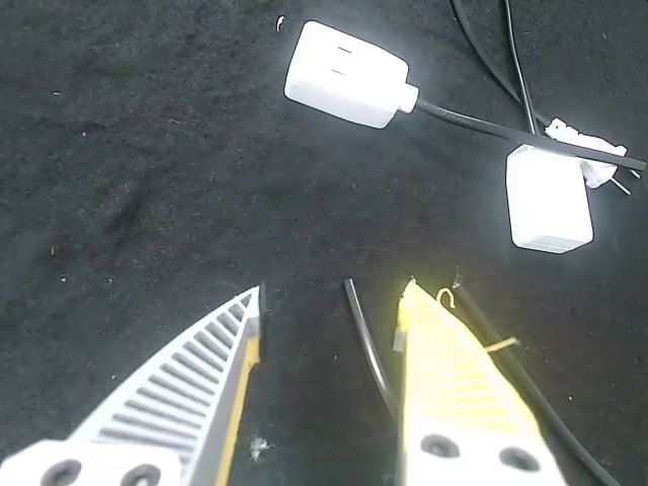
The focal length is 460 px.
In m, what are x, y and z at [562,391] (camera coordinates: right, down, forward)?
(0.107, 0.067, 0.199)

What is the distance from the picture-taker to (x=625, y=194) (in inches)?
9.41

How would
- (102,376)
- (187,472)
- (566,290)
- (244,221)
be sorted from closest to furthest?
(187,472)
(102,376)
(244,221)
(566,290)

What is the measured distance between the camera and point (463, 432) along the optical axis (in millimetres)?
80

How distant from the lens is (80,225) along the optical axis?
6.84 inches

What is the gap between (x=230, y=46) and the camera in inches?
8.34

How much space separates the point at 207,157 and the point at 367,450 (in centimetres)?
13.2

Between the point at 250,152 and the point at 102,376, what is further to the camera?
the point at 250,152

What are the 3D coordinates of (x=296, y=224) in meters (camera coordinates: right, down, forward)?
(-0.007, -0.005, 0.193)

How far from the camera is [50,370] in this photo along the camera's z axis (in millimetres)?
158

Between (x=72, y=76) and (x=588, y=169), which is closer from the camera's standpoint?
(x=72, y=76)

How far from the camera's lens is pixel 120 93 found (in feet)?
0.633

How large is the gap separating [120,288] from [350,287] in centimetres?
8.8

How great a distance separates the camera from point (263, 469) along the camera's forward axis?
0.537 ft

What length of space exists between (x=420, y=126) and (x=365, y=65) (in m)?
0.043

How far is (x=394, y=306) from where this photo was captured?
7.57 inches

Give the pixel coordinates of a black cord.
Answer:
[368, 340]

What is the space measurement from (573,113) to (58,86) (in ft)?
0.820
